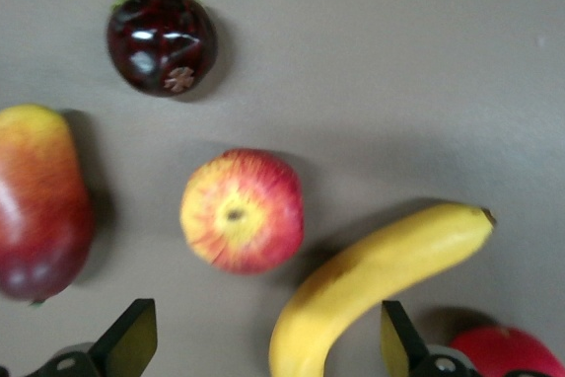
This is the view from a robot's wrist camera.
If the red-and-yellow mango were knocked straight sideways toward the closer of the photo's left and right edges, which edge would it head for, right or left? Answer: left
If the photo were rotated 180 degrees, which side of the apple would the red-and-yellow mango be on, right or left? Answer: right
